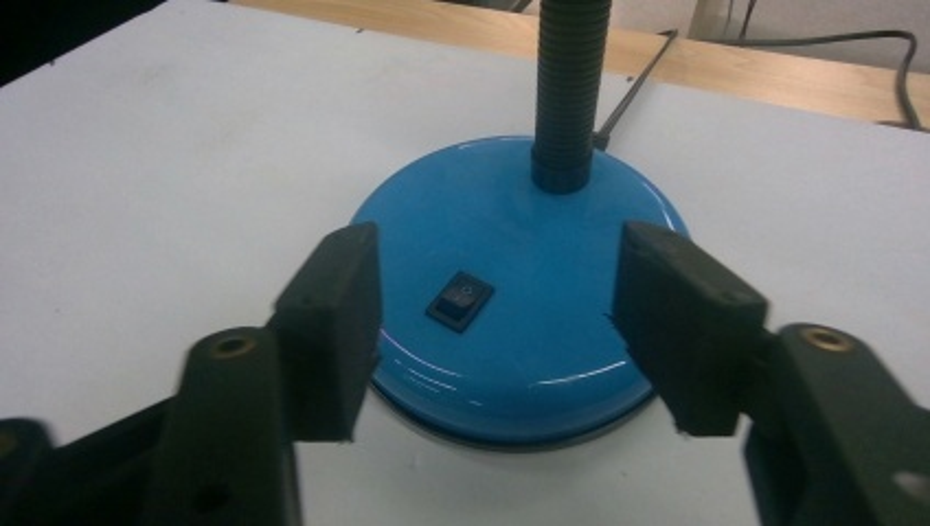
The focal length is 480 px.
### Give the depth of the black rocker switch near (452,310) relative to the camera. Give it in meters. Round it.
0.16 m, roughly.

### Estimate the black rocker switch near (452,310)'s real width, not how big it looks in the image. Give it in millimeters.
It's about 15 mm across.

